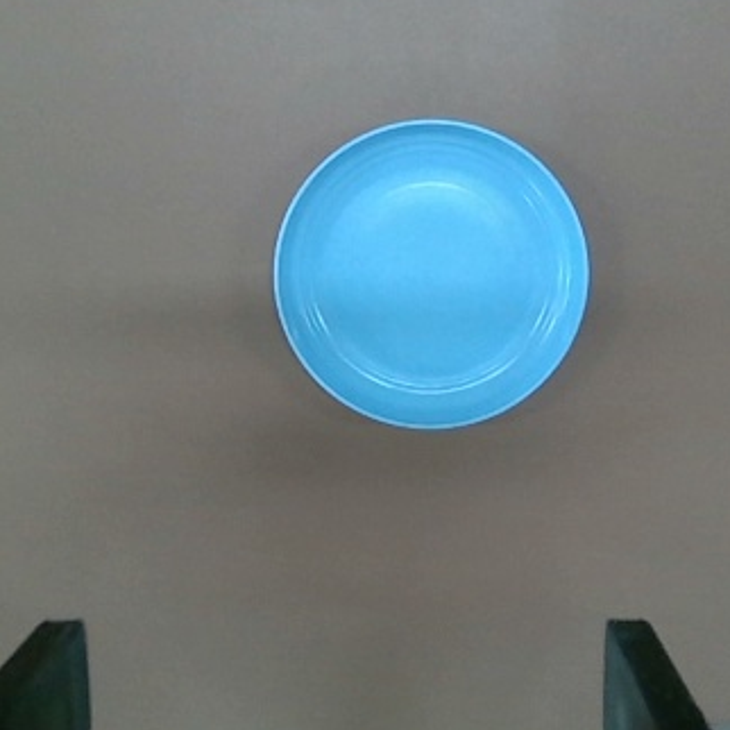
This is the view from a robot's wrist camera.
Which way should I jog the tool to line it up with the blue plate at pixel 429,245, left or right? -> Right.
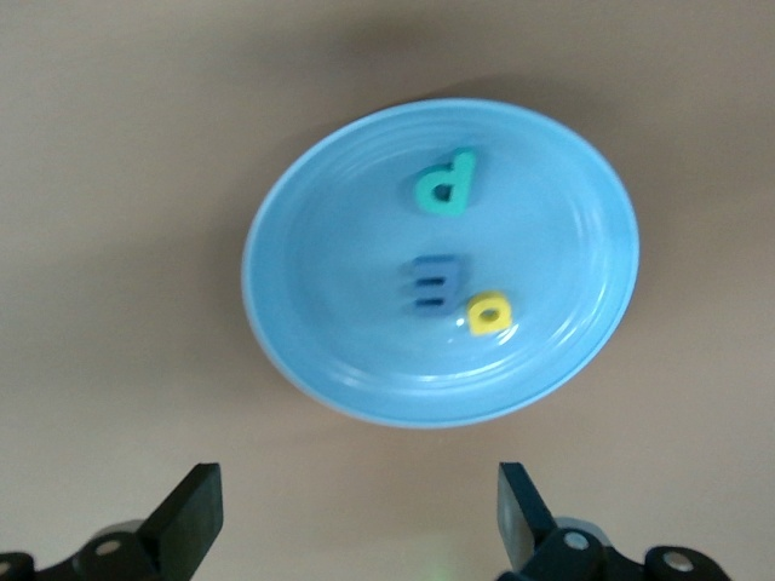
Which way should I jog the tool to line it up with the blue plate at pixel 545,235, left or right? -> Right.
